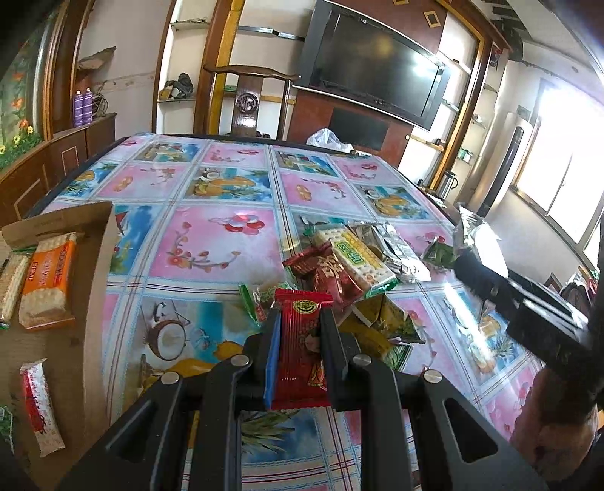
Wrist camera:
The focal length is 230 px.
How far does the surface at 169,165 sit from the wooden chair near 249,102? 780 millimetres
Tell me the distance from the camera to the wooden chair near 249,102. 905 millimetres
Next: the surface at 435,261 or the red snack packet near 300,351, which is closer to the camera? the red snack packet near 300,351
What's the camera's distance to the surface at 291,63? 1147 millimetres
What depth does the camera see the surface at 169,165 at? 355 millimetres
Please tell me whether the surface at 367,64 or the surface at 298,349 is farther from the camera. the surface at 367,64
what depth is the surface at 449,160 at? 1902 millimetres
